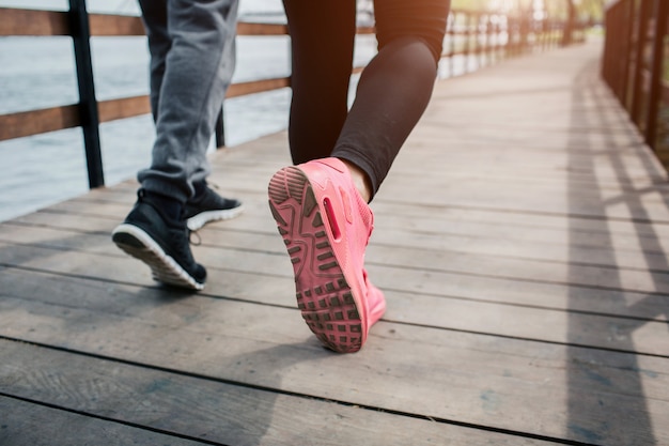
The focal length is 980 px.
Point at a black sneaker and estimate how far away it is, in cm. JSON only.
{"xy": [159, 245], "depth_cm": 171.1}
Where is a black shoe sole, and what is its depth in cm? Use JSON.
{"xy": [153, 257], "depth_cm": 171.3}
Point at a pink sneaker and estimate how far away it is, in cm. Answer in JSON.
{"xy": [327, 250], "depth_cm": 138.2}
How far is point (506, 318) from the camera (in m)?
1.732
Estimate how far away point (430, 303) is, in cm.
179.5
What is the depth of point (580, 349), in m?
1.618
